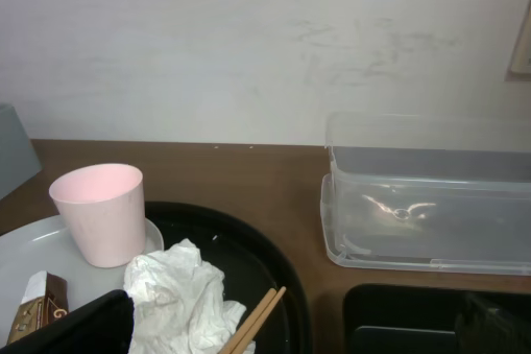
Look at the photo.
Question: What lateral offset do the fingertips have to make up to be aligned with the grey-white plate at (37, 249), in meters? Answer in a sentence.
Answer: Lining my fingers up with the grey-white plate at (37, 249) takes a sideways move of 0.270 meters to the left.

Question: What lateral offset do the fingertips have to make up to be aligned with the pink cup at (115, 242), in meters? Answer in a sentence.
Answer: Lining my fingers up with the pink cup at (115, 242) takes a sideways move of 0.167 meters to the left.

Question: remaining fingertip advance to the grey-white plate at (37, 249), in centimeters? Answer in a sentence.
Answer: Along the tool axis, the grey-white plate at (37, 249) sits beyond the tool tip by 21.9 centimeters.

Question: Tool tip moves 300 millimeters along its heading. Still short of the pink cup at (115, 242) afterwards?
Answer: No.

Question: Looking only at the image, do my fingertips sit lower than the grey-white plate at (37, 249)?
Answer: Yes.

